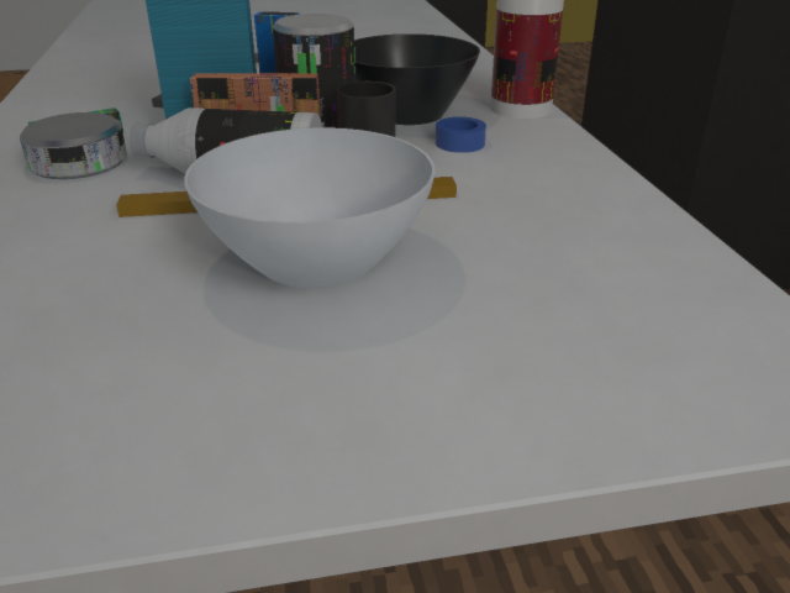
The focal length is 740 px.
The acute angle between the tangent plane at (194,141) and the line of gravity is 22°.
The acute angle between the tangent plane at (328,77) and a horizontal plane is 90°.
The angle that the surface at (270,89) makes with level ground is 90°.
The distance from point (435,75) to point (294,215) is 245 mm.
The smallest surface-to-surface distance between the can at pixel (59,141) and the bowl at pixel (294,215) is 177 mm.
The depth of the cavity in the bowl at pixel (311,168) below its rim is 63 mm.
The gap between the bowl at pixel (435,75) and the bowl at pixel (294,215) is 176 mm.
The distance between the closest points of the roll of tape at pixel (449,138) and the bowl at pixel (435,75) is 27 mm.
